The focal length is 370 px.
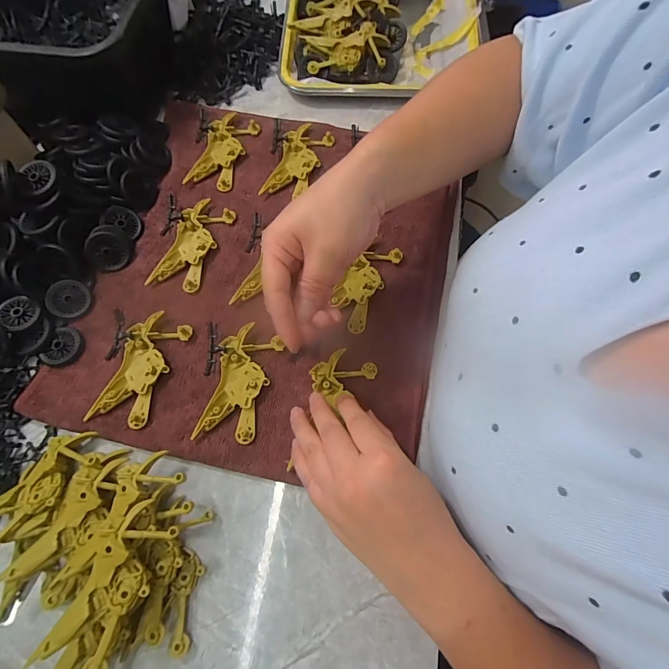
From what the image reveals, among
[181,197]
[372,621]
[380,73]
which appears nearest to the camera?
[372,621]

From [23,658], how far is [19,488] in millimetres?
115

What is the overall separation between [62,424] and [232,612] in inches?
8.10

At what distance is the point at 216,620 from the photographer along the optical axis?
27.3cm

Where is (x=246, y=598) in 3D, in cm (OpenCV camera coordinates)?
(-6.6, 19.7, 27.6)

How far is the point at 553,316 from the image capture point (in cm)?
21.3

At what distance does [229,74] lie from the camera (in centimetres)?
45.8

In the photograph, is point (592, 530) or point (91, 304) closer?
point (592, 530)

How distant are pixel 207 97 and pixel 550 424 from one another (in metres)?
0.511

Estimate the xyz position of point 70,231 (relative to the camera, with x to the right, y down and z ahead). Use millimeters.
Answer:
(-251, -98, 352)

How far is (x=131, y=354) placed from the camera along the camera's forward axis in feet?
1.090

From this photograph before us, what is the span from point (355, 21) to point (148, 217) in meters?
0.348

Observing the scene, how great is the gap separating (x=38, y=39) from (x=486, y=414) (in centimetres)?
72.4

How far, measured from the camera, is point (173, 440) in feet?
1.019

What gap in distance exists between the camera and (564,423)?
0.195m

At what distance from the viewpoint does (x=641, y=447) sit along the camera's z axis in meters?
0.165

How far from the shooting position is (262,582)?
28.1cm

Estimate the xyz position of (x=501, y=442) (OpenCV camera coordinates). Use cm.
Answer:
(9.9, 6.4, 22.0)

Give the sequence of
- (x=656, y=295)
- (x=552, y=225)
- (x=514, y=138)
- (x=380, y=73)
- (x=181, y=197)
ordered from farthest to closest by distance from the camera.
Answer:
(x=380, y=73) > (x=181, y=197) > (x=514, y=138) > (x=552, y=225) > (x=656, y=295)

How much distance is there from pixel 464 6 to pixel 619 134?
17.21 inches

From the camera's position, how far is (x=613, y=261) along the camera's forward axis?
0.630 feet

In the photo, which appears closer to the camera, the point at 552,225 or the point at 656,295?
the point at 656,295
